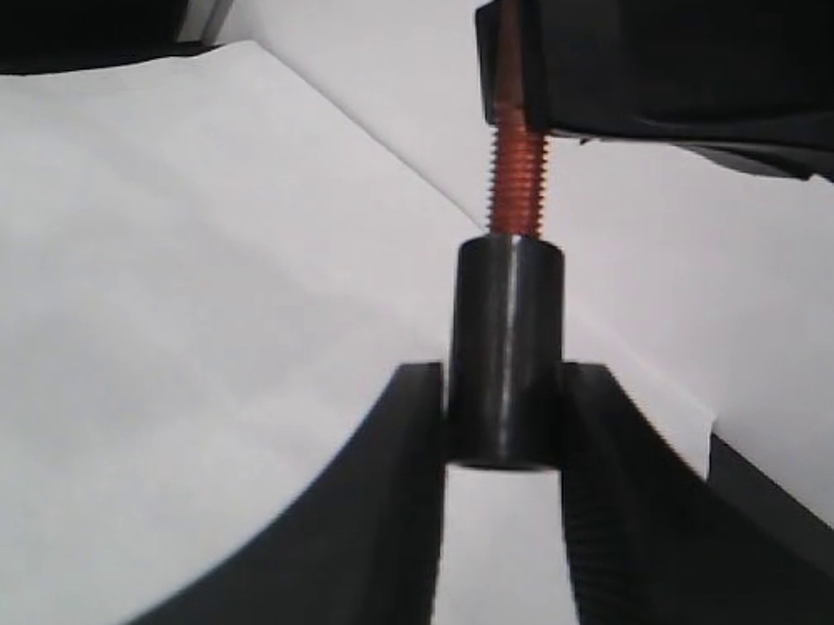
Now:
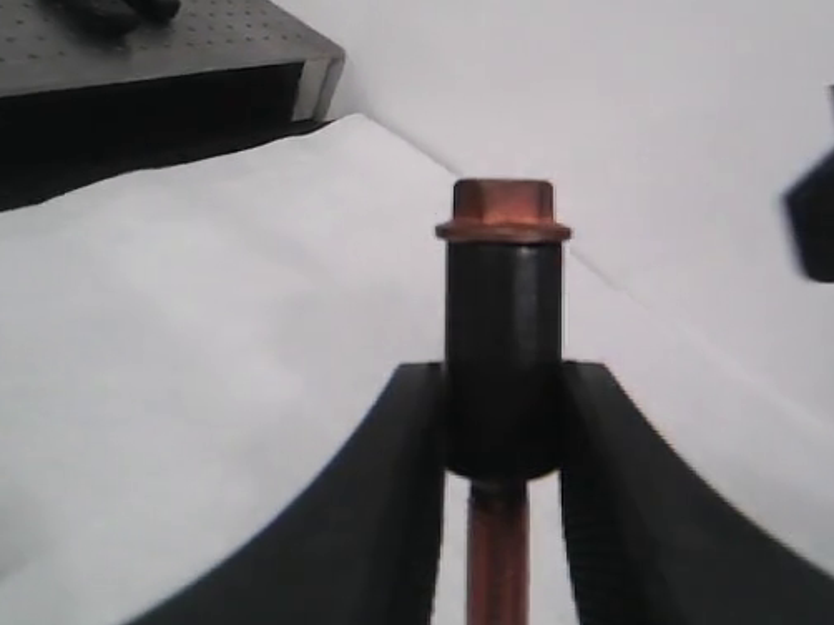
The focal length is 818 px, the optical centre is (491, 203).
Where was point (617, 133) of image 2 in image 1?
hidden
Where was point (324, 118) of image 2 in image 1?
[213, 42]
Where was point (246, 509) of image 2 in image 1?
[89, 427]
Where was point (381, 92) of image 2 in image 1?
[276, 21]
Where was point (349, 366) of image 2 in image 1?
[213, 294]
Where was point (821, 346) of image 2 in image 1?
[677, 309]
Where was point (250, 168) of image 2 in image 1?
[126, 84]
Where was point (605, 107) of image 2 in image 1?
hidden
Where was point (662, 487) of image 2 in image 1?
on the gripper
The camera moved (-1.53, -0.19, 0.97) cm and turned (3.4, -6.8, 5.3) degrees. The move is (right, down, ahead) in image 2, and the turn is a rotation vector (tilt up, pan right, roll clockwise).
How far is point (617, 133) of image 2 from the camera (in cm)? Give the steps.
Same point in image 1: hidden, so can't triangulate
Estimated depth ≈ 74.2 cm
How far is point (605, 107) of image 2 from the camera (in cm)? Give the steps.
Same point in image 1: hidden, so can't triangulate
Estimated depth ≈ 74.0 cm
